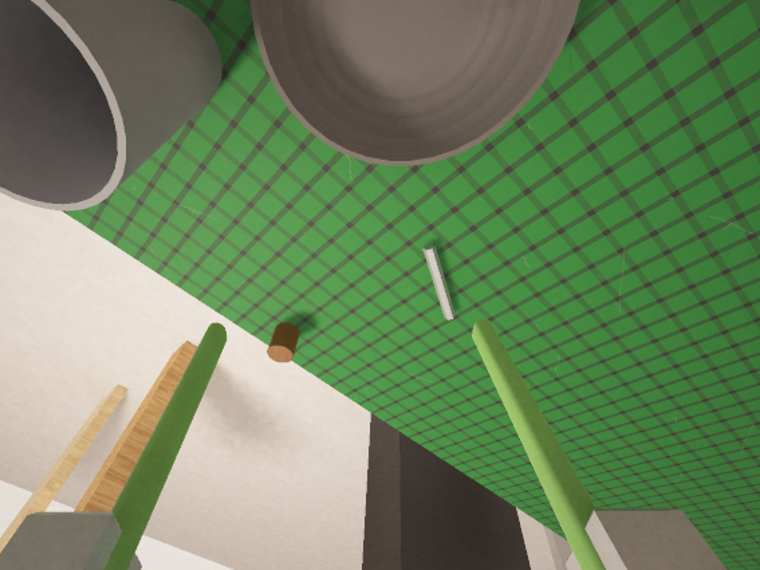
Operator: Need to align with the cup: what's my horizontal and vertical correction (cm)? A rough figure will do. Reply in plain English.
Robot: Before approaching the cup, the arm must first move 14 cm to the left and 8 cm up.
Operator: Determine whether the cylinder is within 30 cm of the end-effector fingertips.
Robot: Yes.
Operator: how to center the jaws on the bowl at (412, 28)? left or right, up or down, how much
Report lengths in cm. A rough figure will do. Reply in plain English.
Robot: Lining up the fingers on the bowl means moving them 3 cm to the right and 10 cm up.
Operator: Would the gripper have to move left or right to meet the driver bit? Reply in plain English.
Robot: In this image, the driver bit sits on the gripper's right.
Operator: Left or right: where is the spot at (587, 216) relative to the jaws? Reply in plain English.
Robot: To center on the spot at (587, 216), the arm must translate right.
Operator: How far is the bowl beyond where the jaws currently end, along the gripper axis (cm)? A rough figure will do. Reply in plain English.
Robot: Along the tool axis, the bowl sits beyond the tool tip by 11 cm.
